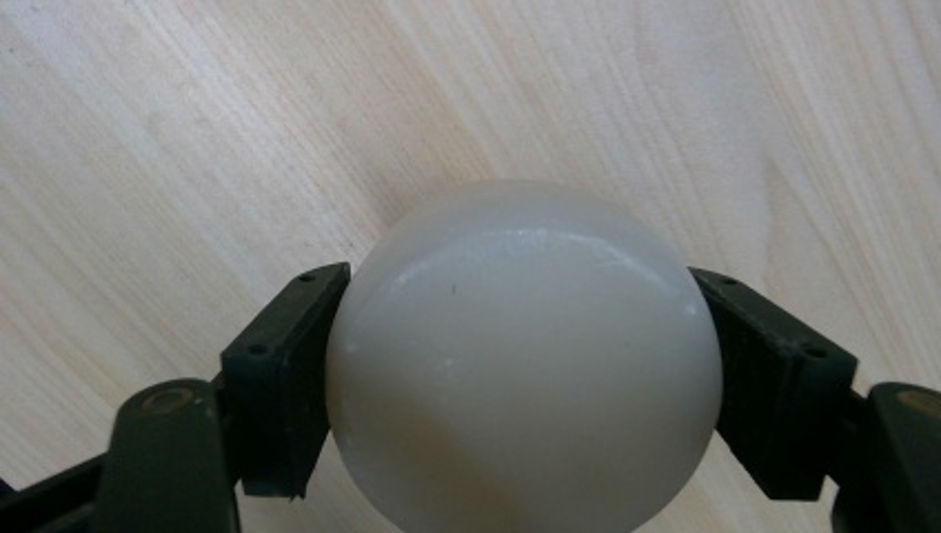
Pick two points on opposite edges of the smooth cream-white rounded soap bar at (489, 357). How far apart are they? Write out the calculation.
Physical span ≈ 6.1 cm
Edges: (329, 357), (717, 357)
Span in the image = 717 − 329 = 388 px
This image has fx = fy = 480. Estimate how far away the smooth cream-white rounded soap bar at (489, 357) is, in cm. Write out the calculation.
Distance = focal length × physical span / span in the image = 480 × 6.1 / 388 = 7.5 cm
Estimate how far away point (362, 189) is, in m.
0.139
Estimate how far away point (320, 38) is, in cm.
12.8
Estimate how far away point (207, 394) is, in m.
0.065
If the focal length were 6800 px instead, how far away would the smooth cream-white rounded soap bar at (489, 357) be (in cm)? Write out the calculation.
Distance = focal length × physical span / span in the image = 6800 × 6.1 / 388 = 106.9 cm
